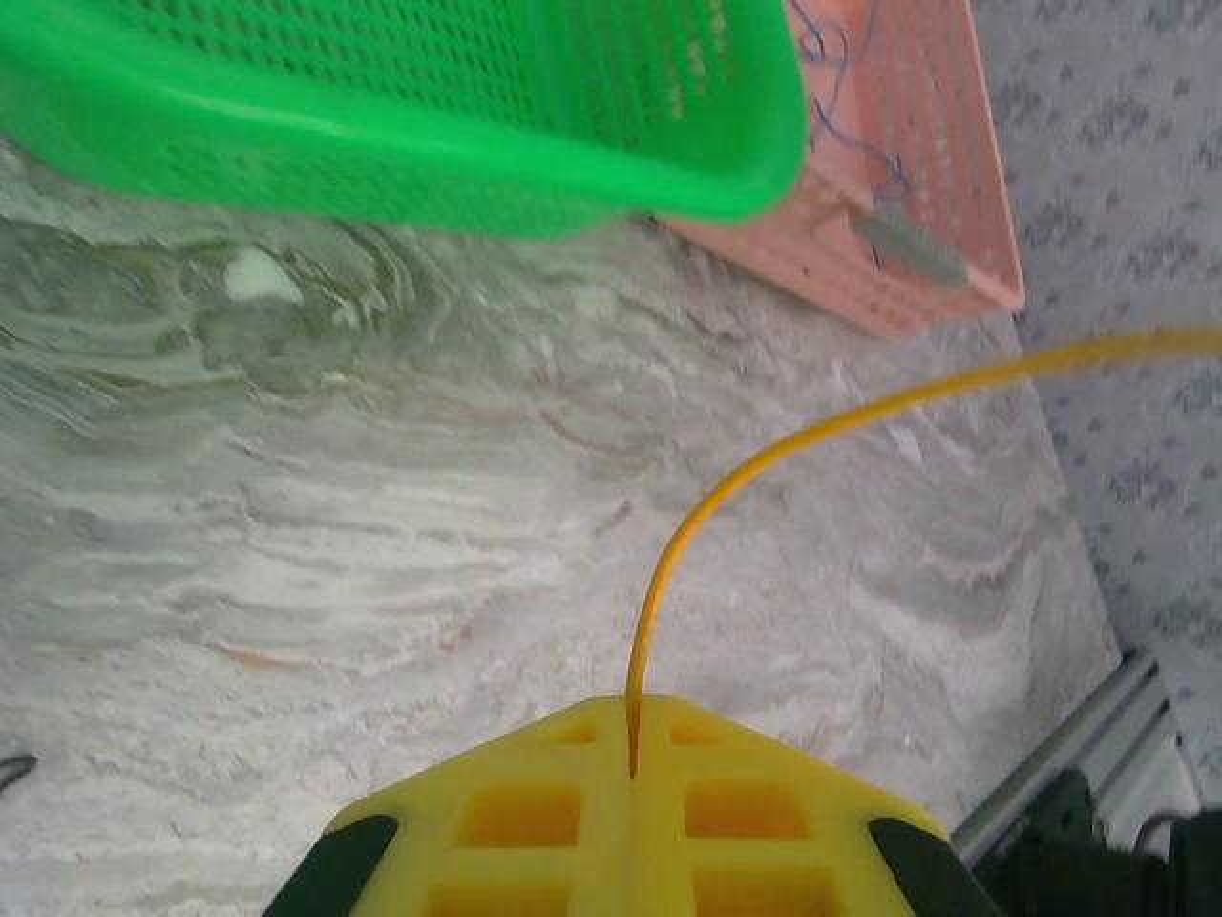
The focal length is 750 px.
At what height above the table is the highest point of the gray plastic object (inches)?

3.3 inches

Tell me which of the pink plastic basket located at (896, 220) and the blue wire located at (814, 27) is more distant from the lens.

the blue wire

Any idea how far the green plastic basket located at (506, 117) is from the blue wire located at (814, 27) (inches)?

12.0 inches

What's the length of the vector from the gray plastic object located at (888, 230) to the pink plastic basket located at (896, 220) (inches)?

0.2 inches

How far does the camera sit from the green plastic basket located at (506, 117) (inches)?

12.0 inches

